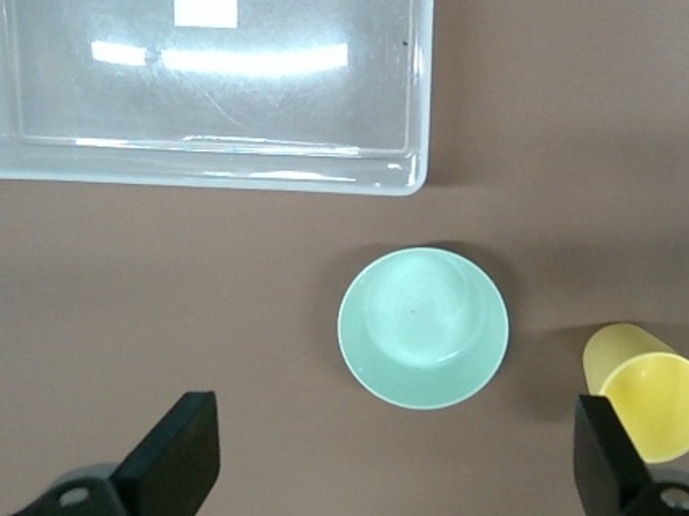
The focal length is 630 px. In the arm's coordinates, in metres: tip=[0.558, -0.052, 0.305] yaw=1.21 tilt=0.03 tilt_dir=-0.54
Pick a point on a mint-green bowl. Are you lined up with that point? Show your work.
Mint-green bowl: at (424, 326)
Going straight down, the gripper lands at: (424, 228)
Offset right in the picture ~ -0.002 m
Offset up in the picture ~ -0.077 m
Picture right, in the arm's axes = (cos(yaw), sin(yaw)) = (cos(1.21), sin(1.21)) = (0.353, 0.936)
Picture up, in the arm's axes = (-sin(yaw), cos(yaw)) = (-0.936, 0.353)
Move = offset right * picture right + offset up * picture up = -0.002 * (0.353, 0.936) + (-0.077) * (-0.936, 0.353) = (0.071, -0.029) m
Goal = tip + move = (0.558, -0.052) + (0.071, -0.029) = (0.629, -0.081) m
Distance to move = sqrt(0.071**2 + (-0.029)**2) = 0.077 m
Lined up (within 0.02 m)? 0.077 >= 0.02, so no
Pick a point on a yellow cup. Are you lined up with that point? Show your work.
Yellow cup: at (660, 393)
Going straight down, the gripper lands at: (424, 228)
Offset right in the picture ~ 0.169 m
Offset up in the picture ~ -0.118 m
Picture right, in the arm's axes = (cos(yaw), sin(yaw)) = (cos(1.21), sin(1.21)) = (0.353, 0.936)
Picture up, in the arm's axes = (-sin(yaw), cos(yaw)) = (-0.936, 0.353)
Move = offset right * picture right + offset up * picture up = 0.169 * (0.353, 0.936) + (-0.118) * (-0.936, 0.353) = (0.170, 0.117) m
Goal = tip + move = (0.558, -0.052) + (0.170, 0.117) = (0.728, 0.065) m
Distance to move = sqrt(0.170**2 + 0.117**2) = 0.206 m
Lined up (within 0.02 m)? 0.206 >= 0.02, so no
